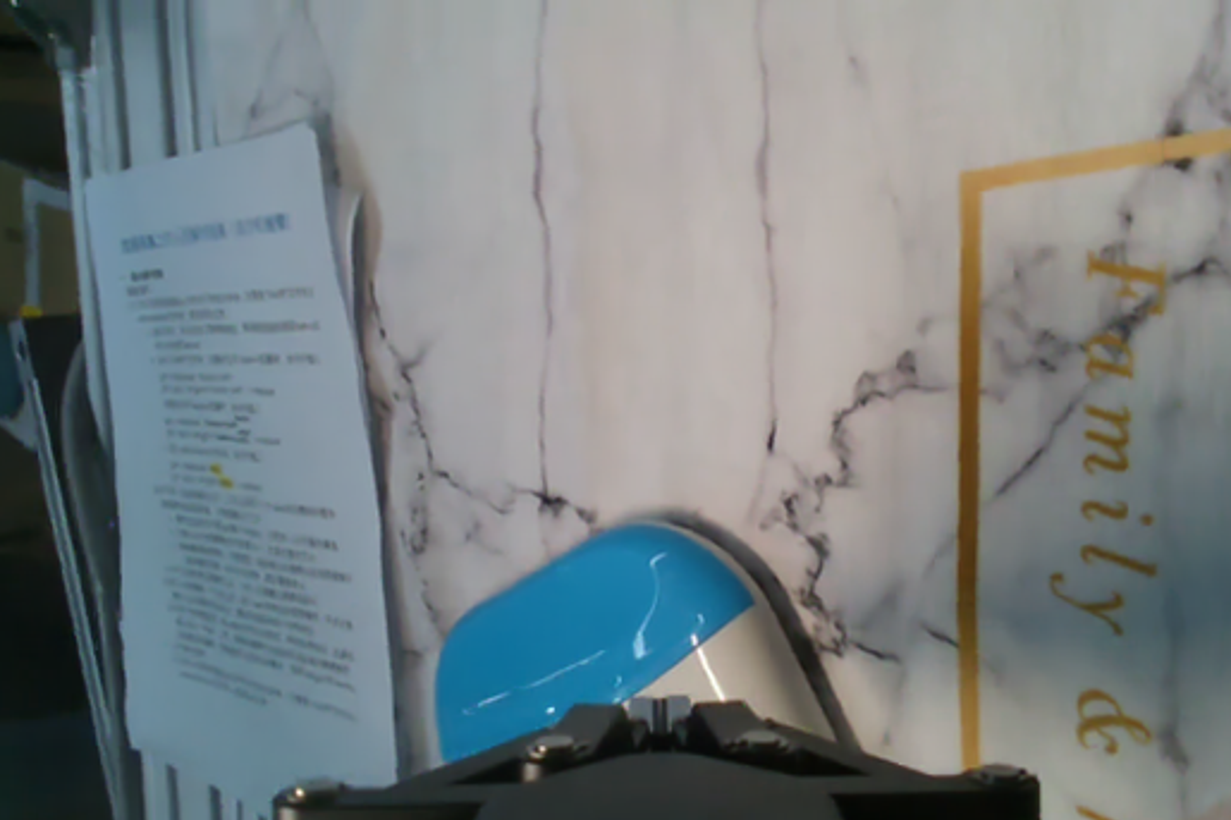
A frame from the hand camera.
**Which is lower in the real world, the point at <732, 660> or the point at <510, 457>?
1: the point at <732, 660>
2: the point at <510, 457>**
2

